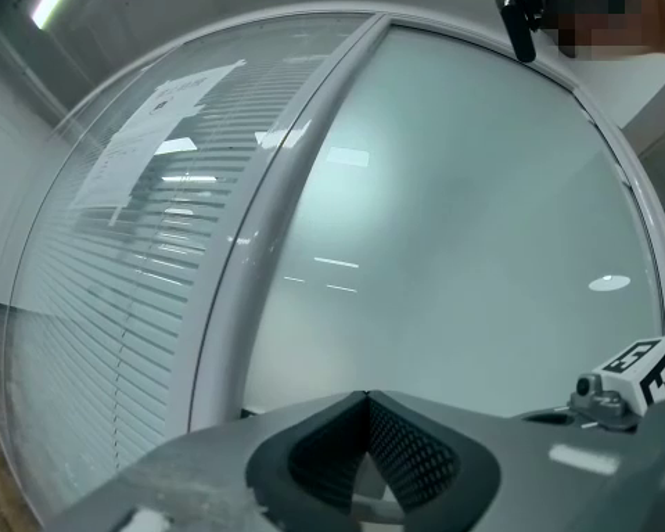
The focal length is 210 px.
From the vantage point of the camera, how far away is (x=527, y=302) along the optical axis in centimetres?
58.0

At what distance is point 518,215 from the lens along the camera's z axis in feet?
2.278

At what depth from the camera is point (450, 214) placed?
2.403 feet

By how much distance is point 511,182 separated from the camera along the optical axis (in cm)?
75.0

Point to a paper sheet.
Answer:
(154,128)

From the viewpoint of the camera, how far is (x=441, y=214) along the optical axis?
0.736 metres

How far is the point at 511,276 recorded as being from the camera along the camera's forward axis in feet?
2.037

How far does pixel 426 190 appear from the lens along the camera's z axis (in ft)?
2.547

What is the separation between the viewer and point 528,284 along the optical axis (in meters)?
0.600
